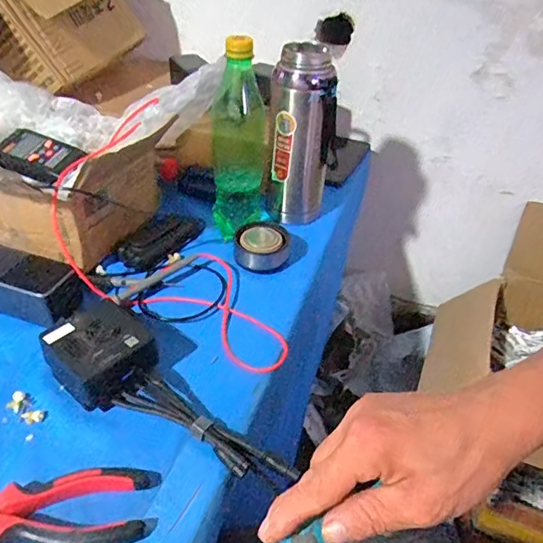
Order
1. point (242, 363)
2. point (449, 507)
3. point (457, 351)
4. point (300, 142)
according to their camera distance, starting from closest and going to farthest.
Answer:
point (449, 507)
point (242, 363)
point (300, 142)
point (457, 351)

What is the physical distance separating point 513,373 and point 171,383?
11.48 inches

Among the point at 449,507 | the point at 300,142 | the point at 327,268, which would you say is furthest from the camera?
the point at 327,268

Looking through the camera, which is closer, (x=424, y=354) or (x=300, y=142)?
(x=300, y=142)

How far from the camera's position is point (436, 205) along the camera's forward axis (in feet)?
3.050

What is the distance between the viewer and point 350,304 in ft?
3.173

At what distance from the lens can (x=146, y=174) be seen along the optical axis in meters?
0.571

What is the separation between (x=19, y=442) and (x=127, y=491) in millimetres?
107

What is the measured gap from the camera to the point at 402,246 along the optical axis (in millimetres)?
987

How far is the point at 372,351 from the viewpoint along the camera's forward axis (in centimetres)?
101.4

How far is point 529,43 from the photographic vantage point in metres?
0.728

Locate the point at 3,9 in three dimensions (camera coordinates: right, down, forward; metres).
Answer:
(-0.357, -0.349, 0.656)

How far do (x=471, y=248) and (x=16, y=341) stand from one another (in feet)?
2.718

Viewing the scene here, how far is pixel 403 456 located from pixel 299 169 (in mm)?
429

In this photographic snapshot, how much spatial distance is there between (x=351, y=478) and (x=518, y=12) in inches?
29.48

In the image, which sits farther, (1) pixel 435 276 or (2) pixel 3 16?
(1) pixel 435 276

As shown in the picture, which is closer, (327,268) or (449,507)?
(449,507)

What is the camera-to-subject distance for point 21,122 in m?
0.641

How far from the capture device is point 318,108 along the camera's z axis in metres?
0.578

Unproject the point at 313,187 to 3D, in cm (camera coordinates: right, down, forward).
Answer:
(5.4, -10.9, 64.0)

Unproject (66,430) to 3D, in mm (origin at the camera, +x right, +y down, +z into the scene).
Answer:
(-172, 134, 414)

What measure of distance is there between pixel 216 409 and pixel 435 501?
228mm

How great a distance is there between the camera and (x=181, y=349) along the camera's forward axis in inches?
19.20
